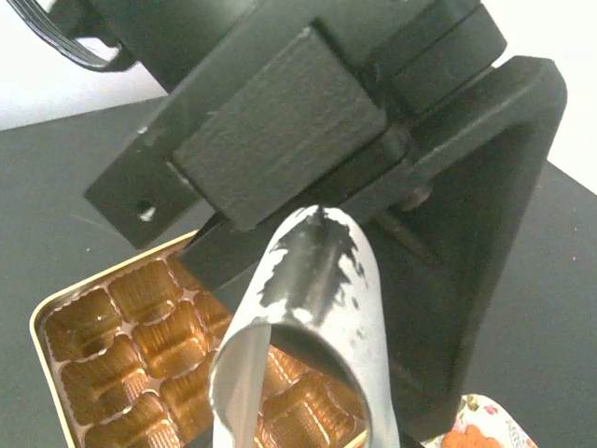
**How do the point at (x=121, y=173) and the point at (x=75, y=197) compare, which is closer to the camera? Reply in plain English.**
Out of the point at (x=121, y=173) and the point at (x=75, y=197), closest to the camera is the point at (x=121, y=173).

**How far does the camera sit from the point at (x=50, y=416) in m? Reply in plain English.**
The point at (x=50, y=416) lies at roughly 0.259 m from the camera.

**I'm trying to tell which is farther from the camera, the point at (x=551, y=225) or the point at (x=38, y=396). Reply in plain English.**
Between the point at (x=38, y=396) and the point at (x=551, y=225), the one that lies farther from the camera is the point at (x=551, y=225).

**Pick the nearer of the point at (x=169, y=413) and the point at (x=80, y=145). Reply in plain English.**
Of the point at (x=169, y=413) and the point at (x=80, y=145), the one in front from the camera's view is the point at (x=169, y=413).

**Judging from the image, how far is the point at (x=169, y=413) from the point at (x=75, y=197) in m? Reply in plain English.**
Between the point at (x=169, y=413) and the point at (x=75, y=197), the distance is 0.244 m.

